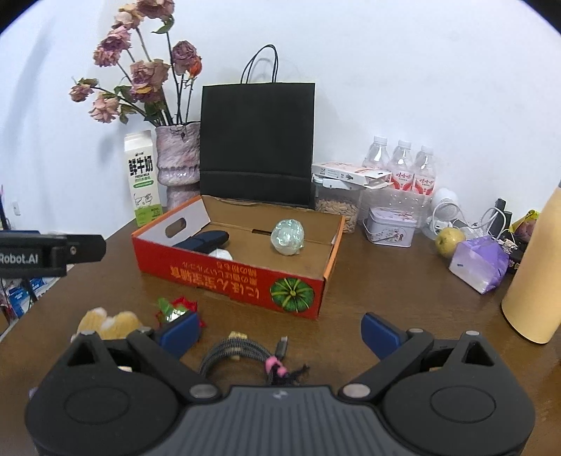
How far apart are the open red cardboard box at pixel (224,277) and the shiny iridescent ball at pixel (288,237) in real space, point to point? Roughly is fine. approx 15 cm
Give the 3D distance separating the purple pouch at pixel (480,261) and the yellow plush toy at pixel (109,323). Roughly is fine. Looks like 60 cm.
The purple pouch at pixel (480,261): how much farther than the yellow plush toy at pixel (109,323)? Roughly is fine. The purple pouch at pixel (480,261) is farther by 15 cm.
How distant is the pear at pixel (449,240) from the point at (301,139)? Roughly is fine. Somewhere around 38 cm.
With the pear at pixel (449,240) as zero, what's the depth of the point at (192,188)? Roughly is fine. It's 12 cm deeper.
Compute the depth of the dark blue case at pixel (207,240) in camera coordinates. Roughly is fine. I'd say 45 cm.
